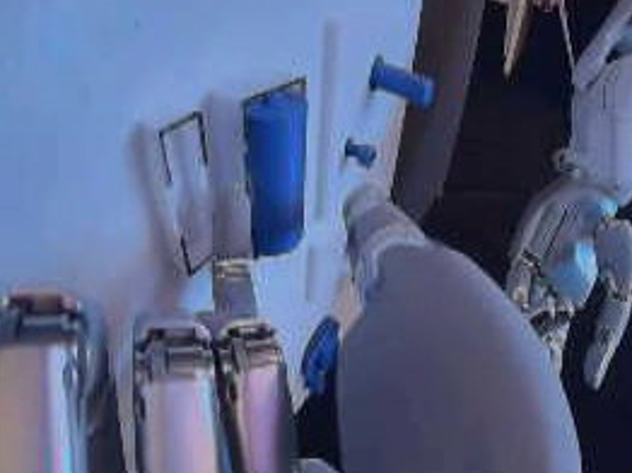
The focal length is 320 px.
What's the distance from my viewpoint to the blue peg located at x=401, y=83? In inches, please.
7.9

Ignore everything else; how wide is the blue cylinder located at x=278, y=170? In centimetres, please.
2.7

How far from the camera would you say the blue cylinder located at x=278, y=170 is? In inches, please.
5.3

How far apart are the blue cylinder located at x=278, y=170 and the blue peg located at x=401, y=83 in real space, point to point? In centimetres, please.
12.3

